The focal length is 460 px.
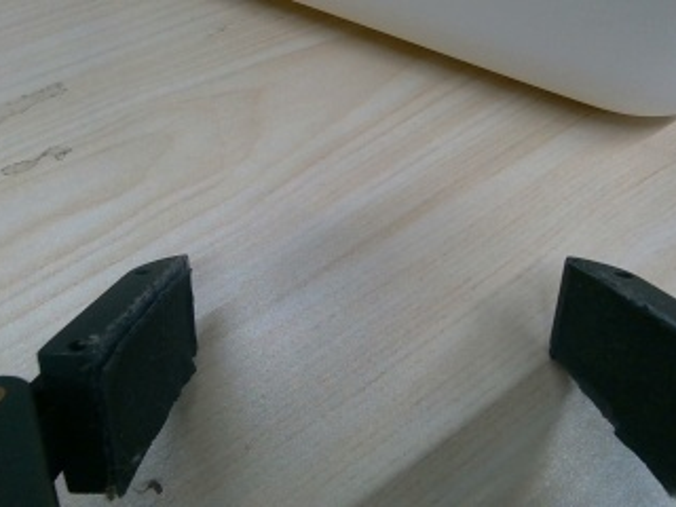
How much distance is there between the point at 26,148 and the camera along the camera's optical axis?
14.1 cm

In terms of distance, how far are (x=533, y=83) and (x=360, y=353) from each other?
99 millimetres

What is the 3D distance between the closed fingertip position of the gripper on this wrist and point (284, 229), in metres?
0.03

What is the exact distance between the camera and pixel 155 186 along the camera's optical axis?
0.14 metres

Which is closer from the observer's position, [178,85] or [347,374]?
[347,374]

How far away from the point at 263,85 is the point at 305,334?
0.288 ft

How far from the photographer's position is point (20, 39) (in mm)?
164

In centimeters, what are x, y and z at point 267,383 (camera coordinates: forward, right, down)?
(10.9, -1.7, 3.1)

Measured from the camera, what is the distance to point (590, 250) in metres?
0.12

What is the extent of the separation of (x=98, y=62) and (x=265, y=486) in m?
0.15

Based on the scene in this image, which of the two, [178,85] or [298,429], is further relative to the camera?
[178,85]

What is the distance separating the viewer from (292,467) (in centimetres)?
10.0

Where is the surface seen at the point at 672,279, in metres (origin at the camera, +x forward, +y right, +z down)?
(0.119, 0.087, 0.007)

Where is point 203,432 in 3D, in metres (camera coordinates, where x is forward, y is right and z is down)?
(0.099, -0.029, 0.039)

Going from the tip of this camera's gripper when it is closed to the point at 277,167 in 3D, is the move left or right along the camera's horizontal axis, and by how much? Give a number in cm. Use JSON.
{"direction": "left", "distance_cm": 2.7}

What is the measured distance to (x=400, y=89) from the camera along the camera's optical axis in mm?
152

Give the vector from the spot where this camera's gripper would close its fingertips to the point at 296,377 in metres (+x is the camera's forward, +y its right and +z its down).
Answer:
(-0.004, -0.018, 0.022)

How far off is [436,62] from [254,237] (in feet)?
0.29

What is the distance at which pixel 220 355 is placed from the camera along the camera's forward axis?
11.2 cm

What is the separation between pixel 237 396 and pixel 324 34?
12.7 cm

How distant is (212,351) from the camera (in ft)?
0.36

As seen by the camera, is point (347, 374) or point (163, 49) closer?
point (347, 374)

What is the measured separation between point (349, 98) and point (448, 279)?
0.07 m

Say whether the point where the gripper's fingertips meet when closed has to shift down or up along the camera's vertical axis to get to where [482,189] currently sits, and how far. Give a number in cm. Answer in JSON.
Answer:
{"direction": "up", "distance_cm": 2.6}

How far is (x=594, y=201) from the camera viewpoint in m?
0.13
